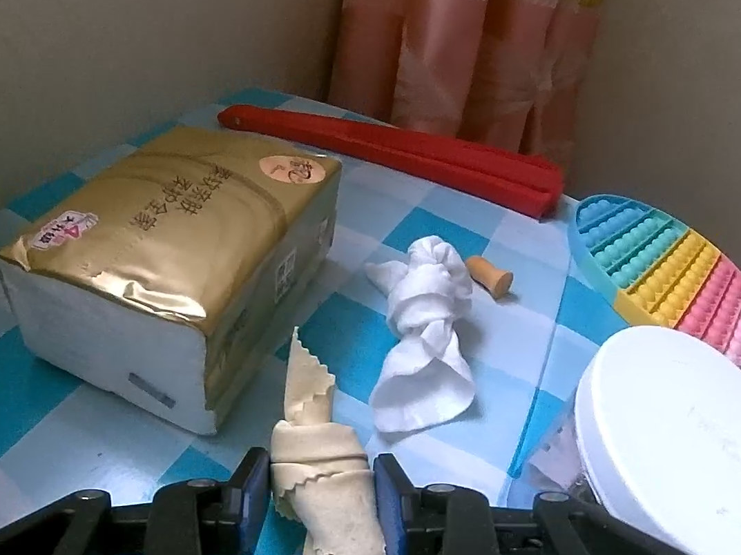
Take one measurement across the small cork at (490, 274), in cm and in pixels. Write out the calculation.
Physical size ~ 3.0 cm
Edge pixels: (471, 257), (511, 293)
Apparent size = sqrt((511 - 471)**2 + (293 - 257)**2) = 54 px
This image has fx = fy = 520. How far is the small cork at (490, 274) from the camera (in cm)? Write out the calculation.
Depth = focal length * physical size / apparent size = 520 * 3.0 / 54 = 28.9 cm
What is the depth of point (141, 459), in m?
0.175
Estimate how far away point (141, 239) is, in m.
0.167
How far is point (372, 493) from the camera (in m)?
0.138
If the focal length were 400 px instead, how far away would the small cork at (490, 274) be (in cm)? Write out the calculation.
Depth = focal length * physical size / apparent size = 400 * 3.0 / 54 = 22.2 cm
